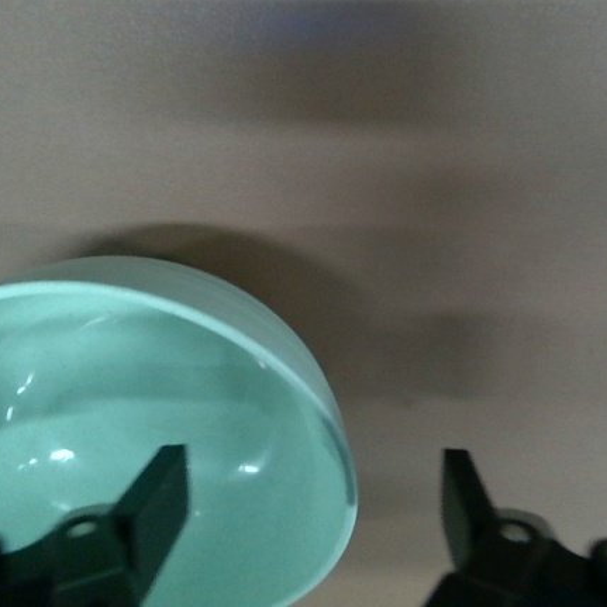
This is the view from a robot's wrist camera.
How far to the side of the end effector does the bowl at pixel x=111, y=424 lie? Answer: It's 7.4 cm left.
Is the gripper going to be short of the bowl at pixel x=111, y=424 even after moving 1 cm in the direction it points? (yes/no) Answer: Yes.
